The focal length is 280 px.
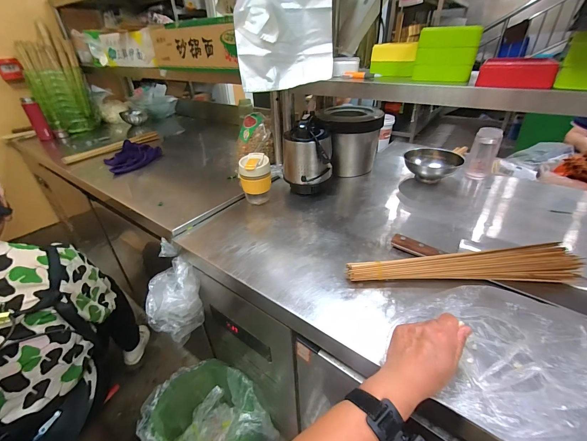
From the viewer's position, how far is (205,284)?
2.227ft

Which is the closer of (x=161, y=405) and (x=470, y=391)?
(x=470, y=391)

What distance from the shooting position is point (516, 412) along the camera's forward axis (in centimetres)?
31.4

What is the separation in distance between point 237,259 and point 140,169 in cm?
69.9

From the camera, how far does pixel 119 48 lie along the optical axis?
4.233 ft

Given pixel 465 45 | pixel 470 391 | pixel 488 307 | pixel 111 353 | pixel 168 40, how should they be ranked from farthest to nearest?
pixel 111 353 > pixel 168 40 > pixel 465 45 > pixel 488 307 > pixel 470 391

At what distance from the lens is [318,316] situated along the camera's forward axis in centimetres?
45.7

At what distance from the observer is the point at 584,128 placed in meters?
1.237

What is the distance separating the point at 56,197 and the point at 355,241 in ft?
5.448

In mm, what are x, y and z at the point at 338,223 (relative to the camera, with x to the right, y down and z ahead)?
(111, 8, 679)

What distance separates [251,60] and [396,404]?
76.9cm

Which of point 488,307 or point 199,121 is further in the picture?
point 199,121

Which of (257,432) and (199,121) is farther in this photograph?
(199,121)

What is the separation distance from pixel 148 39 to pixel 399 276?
47.19 inches

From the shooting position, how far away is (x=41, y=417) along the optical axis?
1.977 ft

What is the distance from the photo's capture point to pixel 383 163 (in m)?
1.035

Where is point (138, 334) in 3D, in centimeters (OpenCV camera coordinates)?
(-66.0, 48.8, 117.9)

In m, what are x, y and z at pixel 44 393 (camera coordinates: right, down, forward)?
(-0.543, 0.378, 0.602)

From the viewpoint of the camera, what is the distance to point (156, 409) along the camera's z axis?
2.473ft

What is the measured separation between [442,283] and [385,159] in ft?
2.192

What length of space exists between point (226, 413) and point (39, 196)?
1780 mm

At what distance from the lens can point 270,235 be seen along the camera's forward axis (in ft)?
2.104

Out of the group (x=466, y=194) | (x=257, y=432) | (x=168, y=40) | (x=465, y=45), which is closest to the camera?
(x=465, y=45)
